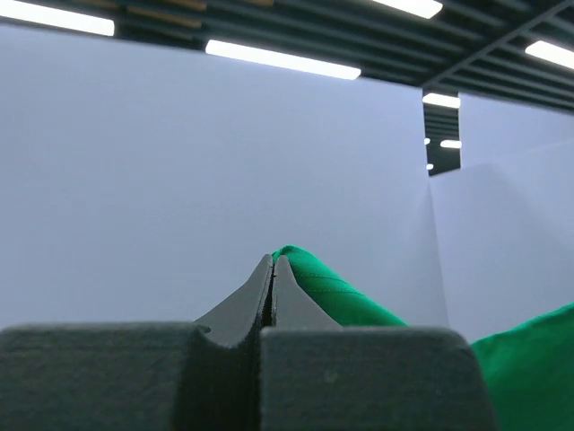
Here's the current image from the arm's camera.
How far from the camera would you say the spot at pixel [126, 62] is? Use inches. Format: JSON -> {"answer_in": 28.8}
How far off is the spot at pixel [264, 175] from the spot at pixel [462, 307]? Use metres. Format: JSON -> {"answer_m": 0.689}
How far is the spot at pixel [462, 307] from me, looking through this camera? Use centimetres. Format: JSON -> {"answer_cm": 101.1}
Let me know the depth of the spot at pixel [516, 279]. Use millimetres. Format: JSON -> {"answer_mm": 903}
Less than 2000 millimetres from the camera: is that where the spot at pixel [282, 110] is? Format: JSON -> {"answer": true}
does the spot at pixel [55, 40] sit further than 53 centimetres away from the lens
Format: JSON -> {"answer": true}
